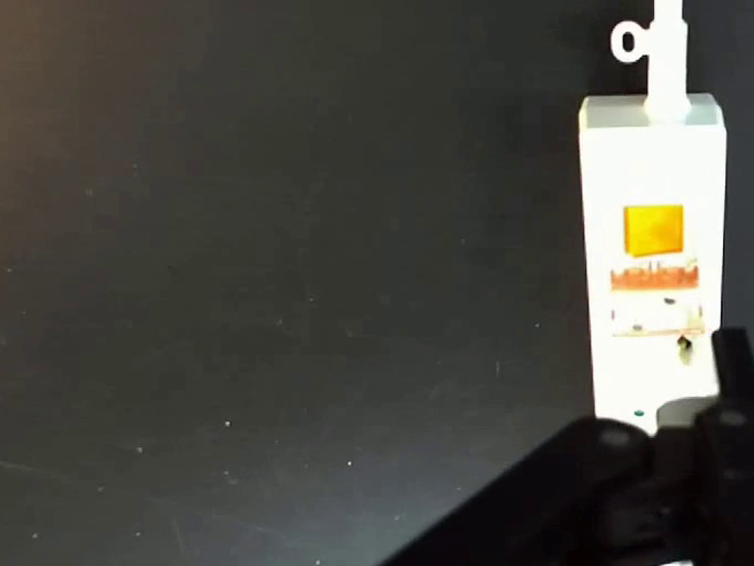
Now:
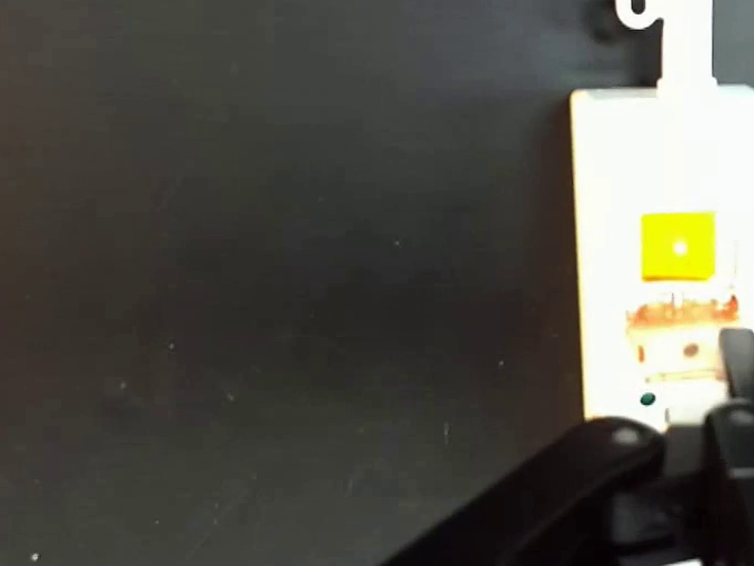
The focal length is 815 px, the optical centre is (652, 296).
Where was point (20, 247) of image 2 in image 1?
[213, 232]
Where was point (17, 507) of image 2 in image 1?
[216, 392]
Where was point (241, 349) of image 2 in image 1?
[356, 304]
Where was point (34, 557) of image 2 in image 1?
[227, 423]
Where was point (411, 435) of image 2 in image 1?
[473, 368]
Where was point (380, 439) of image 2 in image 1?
[451, 369]
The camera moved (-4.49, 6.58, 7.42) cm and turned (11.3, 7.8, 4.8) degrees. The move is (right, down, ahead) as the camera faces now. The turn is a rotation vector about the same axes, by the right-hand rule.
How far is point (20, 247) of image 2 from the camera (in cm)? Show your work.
Match in image 1: (213, 232)
Lens distortion: small
Corrected for the turn = (213, 232) rotated by (-11.3, -7.8, -4.8) degrees = (55, 441)
Shift in y = 441 - 247 = 194 px
Pixels from centre = 441 - 296 = 145 px
Depth = (focal length * move down - pixels from centre * move ahead) / shift = (815 * 6.58 - 145 * 7.42) / 194 = (5362.7 - 1075.9) / 194 = 4286.8 / 194 = 22.1 cm
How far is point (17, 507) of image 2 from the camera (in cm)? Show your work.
Match in image 1: (216, 392)
Lens distortion: small
Corrected for the turn = (216, 392) rotated by (-11.3, -7.8, -4.8) degrees = (51, 626)
Shift in y = 626 - 507 = 119 px
Pixels from centre = 626 - 296 = 330 px
Depth = (focal length * move down - pixels from centre * move ahead) / shift = (815 * 6.58 - 330 * 7.42) / 119 = (5362.7 - 2448.6) / 119 = 2914.1 / 119 = 24.5 cm
